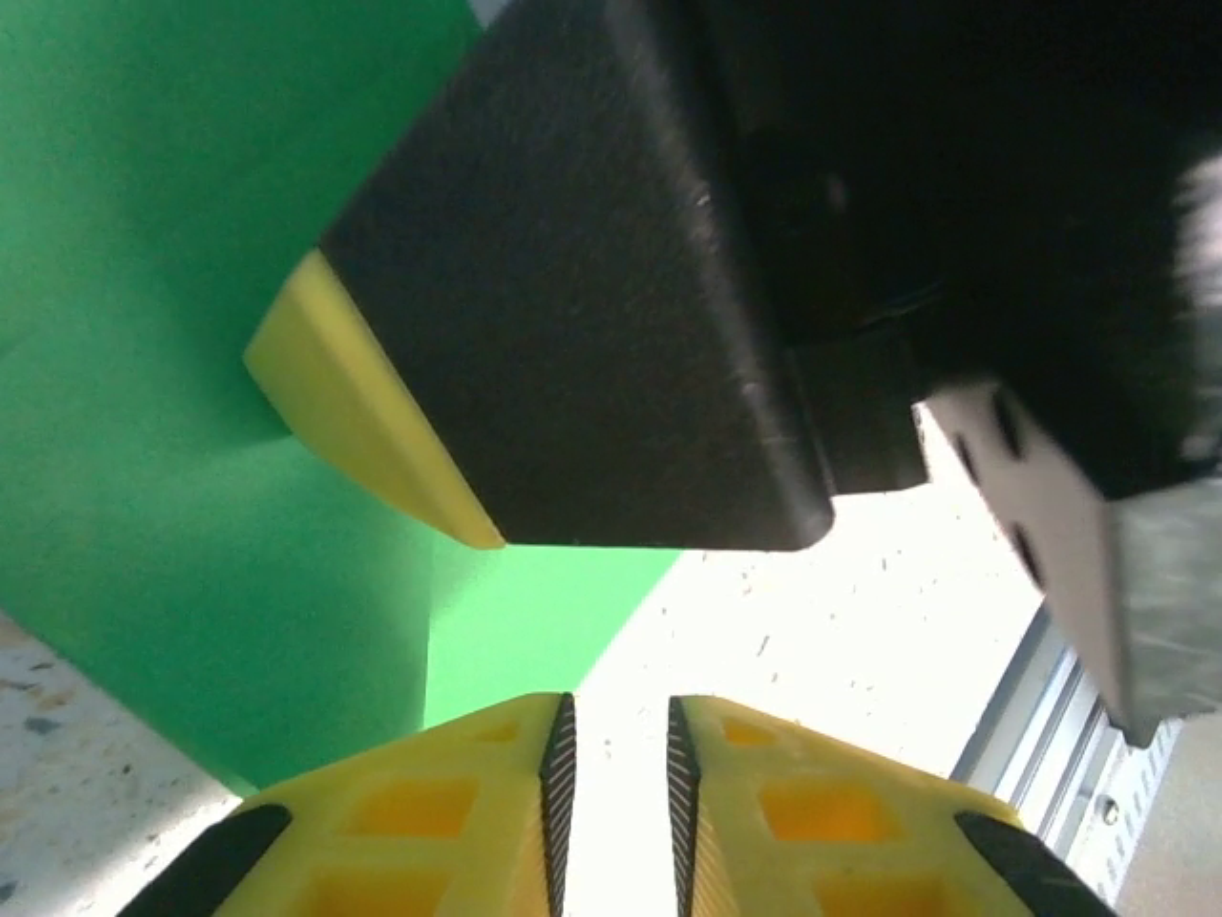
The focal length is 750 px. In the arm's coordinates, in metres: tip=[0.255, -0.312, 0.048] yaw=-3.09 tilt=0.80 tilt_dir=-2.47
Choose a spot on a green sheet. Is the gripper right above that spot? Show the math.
Green sheet: pixel (243, 597)
Where the gripper would land: (479, 659)
Gap right in the image ~ -0.035 m
Gap up in the image ~ 0.016 m
Image right, in the arm's axes = (cos(yaw), sin(yaw)) = (cos(-3.09), sin(-3.09)) = (-0.999, -0.052)
Image up, in the arm's axes = (-sin(yaw), cos(yaw)) = (0.052, -0.999)
Move = gap right * image right + gap up * image up = -0.035 * (-0.999, -0.052) + 0.016 * (0.052, -0.999) = (0.036, -0.014) m
Target = tip + move = (0.255, -0.312) + (0.036, -0.014) = (0.291, -0.326) m
Distance to move = sqrt(0.036**2 + (-0.014)**2) = 0.039 m
Lined up (within 0.02 m)? 0.039 >= 0.02, so no
